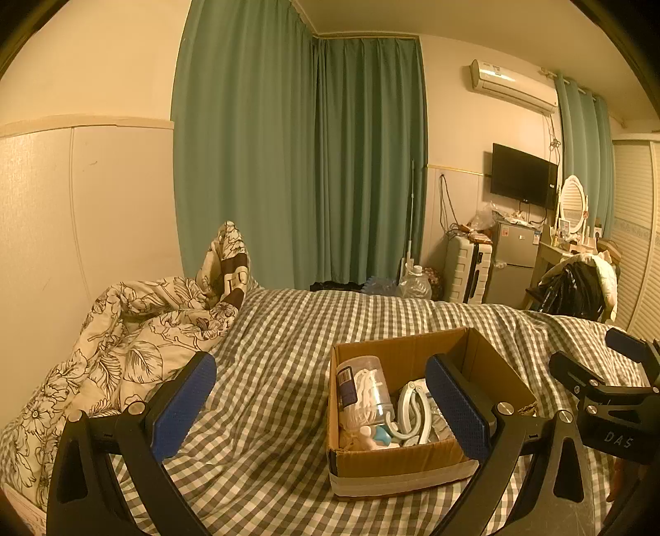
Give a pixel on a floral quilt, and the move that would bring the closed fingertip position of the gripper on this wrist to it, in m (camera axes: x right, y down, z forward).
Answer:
(124, 342), offset (-0.371, 0.079, 0.236)

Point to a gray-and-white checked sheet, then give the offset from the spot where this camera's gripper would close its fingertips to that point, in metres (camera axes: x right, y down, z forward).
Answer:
(289,330), offset (-0.064, 0.065, 0.393)

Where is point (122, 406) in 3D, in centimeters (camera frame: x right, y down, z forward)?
(-30.4, 19.1, 26.7)

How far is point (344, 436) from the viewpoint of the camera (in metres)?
0.274

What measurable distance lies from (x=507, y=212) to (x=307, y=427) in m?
2.262

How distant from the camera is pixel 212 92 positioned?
68.6 centimetres

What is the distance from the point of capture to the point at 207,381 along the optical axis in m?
0.096

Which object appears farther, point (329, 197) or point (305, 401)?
point (329, 197)

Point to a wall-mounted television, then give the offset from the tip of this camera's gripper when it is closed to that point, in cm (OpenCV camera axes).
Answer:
[522,175], offset (169.4, -92.9, 134.4)

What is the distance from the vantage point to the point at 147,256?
545 millimetres

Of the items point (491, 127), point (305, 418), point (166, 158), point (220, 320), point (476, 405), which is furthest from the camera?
point (491, 127)

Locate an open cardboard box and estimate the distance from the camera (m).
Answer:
(396, 458), 0.167 m

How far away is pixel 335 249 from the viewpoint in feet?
7.533

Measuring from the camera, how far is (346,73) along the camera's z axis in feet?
5.456

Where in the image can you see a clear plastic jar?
(363, 388)

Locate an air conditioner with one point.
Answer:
[512, 85]

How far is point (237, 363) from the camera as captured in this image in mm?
404

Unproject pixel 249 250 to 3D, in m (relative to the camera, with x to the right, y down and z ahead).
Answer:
(-0.329, -0.153, 1.153)

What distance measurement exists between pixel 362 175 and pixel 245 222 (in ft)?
4.261

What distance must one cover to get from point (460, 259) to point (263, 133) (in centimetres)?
147.0

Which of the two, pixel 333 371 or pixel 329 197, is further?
pixel 329 197

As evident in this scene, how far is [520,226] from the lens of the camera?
1393 mm

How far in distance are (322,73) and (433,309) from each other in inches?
86.41
